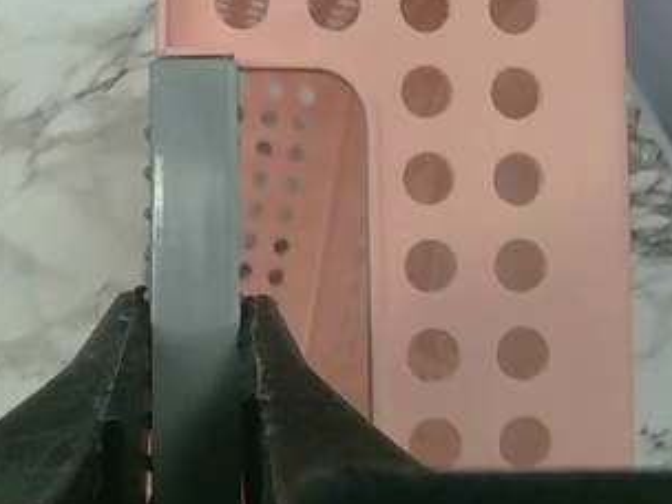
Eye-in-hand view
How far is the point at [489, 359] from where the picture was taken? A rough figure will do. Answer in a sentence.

In this image, the depth of the point at [489, 359] is roughly 17 cm.

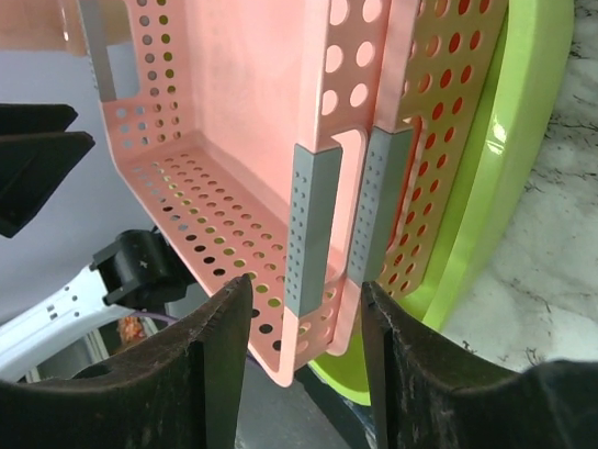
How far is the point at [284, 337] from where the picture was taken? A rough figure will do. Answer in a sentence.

In this image, the depth of the point at [284, 337] is roughly 21 cm.

